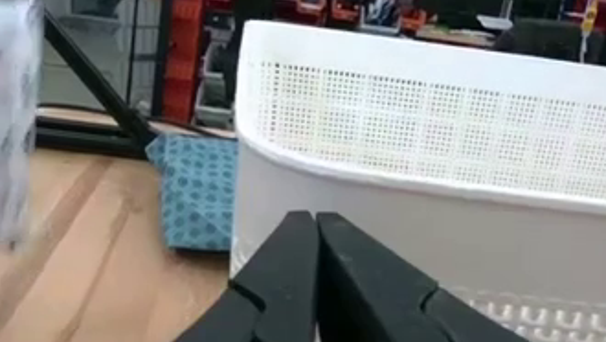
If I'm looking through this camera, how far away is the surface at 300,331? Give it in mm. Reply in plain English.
From the lens, the surface at 300,331 is about 65 millimetres away.
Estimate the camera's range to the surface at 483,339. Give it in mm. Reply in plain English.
In camera coordinates, the surface at 483,339 has a depth of 63 millimetres.
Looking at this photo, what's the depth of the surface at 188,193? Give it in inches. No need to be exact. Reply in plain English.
From the lens, the surface at 188,193 is about 21 inches away.
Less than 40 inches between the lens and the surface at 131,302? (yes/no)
Yes
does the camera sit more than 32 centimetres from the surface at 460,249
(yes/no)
No
